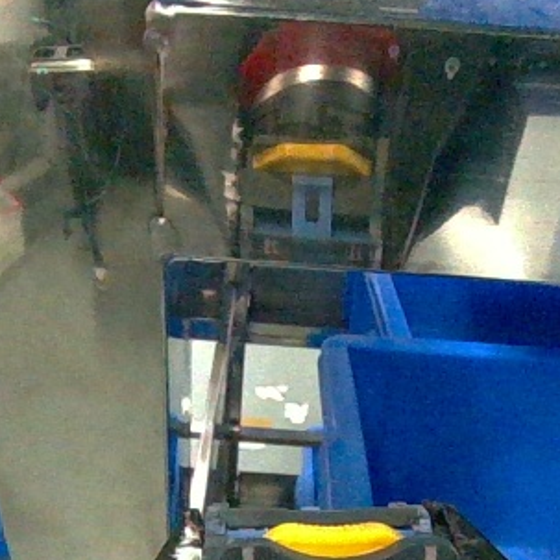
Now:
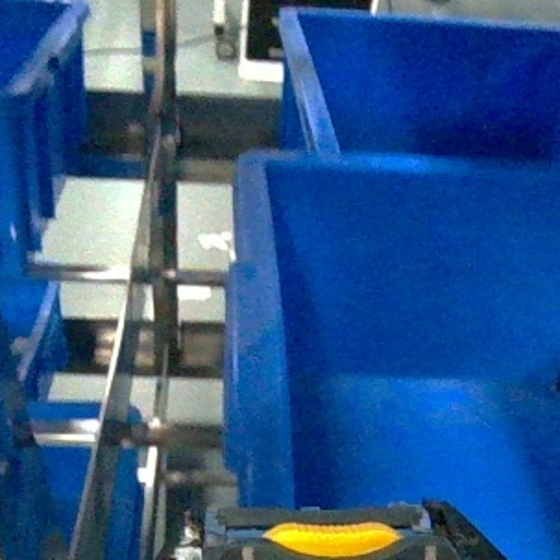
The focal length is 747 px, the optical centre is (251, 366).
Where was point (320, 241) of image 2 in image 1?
[395, 414]
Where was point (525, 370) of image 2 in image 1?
out of view
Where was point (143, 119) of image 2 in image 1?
[217, 285]
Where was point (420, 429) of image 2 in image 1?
out of view
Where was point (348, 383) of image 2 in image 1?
hidden
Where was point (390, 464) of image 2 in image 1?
out of view
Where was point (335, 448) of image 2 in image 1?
out of view
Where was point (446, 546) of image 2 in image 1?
on the gripper
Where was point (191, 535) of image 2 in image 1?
on the gripper
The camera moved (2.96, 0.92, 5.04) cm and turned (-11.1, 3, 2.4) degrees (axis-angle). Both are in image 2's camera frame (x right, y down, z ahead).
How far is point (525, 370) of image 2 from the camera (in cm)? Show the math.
Same point in image 1: out of view, so can't triangulate
Depth by eye ≈ 55.5 cm
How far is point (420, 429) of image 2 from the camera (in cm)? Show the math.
Same point in image 1: out of view, so can't triangulate
Depth by eye ≈ 52.1 cm
